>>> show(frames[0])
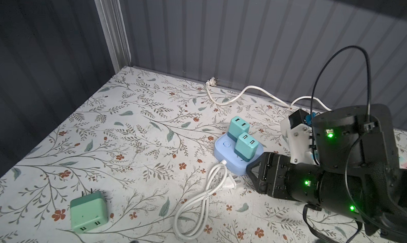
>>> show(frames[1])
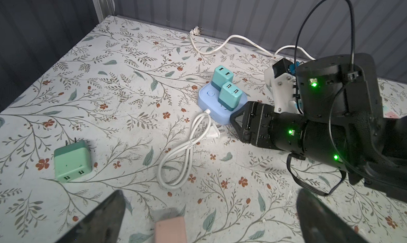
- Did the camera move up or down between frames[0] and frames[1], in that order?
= down
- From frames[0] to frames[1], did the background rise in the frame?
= yes
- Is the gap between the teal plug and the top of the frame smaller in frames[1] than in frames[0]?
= yes
